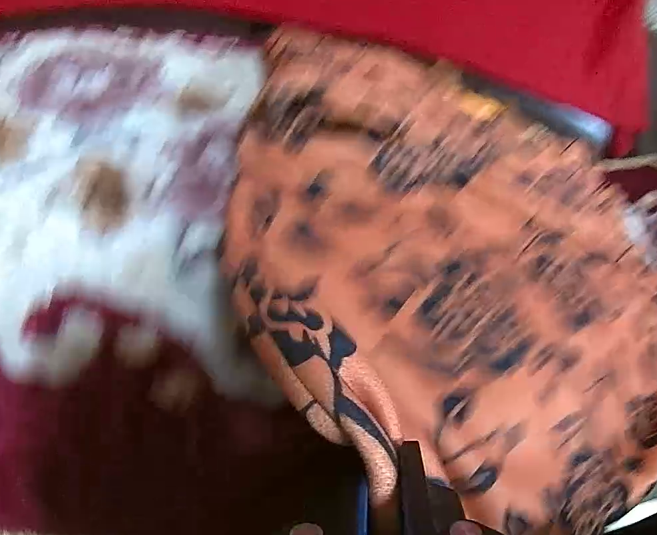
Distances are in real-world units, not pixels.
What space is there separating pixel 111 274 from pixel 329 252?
0.354ft

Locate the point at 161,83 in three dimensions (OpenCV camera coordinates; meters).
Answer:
(-0.138, -0.156, 0.295)

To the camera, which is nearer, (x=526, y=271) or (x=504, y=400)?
(x=504, y=400)

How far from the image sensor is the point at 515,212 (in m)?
0.269

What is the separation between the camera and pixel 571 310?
0.720 ft

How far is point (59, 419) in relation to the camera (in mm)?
128

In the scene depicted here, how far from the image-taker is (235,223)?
201 mm

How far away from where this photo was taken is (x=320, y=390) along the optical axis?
11.3 centimetres

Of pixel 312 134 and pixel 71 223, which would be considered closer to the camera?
pixel 71 223

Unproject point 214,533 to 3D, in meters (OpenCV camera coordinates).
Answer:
(-0.046, 0.095, 0.124)

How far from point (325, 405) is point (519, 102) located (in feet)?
1.864

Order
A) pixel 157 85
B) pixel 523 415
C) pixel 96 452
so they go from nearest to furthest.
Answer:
pixel 96 452, pixel 523 415, pixel 157 85

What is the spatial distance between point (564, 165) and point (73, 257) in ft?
1.381

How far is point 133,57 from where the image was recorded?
310 mm

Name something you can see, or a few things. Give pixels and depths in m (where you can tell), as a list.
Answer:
- orange patterned cloth (446, 303): 0.202 m
- maroon carpet (45, 423): 0.124 m
- maroon floral rug (12, 423)

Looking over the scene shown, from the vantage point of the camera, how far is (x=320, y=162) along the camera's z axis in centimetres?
24.2

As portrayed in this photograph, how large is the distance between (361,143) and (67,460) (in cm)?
23.9

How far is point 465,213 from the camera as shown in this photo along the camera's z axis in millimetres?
250
